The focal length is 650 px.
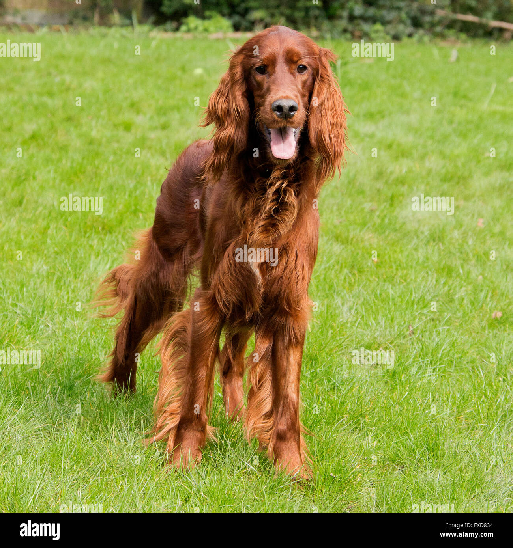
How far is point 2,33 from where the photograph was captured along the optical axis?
10.0 m

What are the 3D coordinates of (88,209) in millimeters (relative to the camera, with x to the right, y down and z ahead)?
(-1304, -498, 5074)

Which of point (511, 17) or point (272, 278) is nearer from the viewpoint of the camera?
point (272, 278)

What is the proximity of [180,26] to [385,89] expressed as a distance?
5.96 meters

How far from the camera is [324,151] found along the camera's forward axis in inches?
103

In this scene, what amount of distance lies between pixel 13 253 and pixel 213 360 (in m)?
2.20

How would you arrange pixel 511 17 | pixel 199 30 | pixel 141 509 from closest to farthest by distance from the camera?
1. pixel 141 509
2. pixel 199 30
3. pixel 511 17

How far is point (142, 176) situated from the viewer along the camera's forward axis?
5.78 meters

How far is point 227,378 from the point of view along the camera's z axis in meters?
3.26

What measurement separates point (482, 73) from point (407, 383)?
8.26 m

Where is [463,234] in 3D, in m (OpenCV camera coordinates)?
(1.67, -0.32, 5.26)

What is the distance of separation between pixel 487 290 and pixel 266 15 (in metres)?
10.1

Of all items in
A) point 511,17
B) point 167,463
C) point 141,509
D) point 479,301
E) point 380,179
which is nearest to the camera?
point 141,509

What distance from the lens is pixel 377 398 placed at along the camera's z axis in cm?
323

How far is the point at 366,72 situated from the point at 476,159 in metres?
3.11

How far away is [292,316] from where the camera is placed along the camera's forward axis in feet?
8.88

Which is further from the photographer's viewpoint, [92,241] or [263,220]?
[92,241]

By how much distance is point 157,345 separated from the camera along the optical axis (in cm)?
318

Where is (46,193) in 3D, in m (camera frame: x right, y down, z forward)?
(-1.70, -0.66, 5.30)

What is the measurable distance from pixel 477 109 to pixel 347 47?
3423mm

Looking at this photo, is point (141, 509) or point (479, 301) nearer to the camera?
point (141, 509)

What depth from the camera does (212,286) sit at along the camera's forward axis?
270cm

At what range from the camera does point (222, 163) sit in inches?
104
